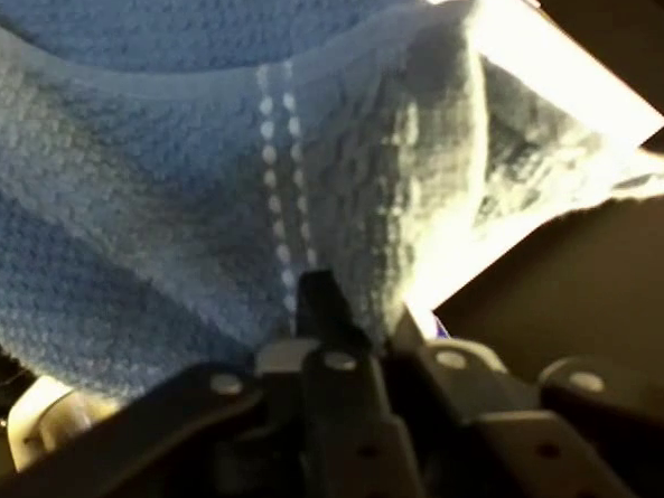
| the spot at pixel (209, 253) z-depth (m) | 0.15 |
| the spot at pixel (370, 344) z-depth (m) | 0.15 |
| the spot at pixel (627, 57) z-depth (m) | 1.09 |
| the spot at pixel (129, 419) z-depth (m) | 0.11 |
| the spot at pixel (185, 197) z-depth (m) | 0.15 |
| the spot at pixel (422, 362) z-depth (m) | 0.14 |
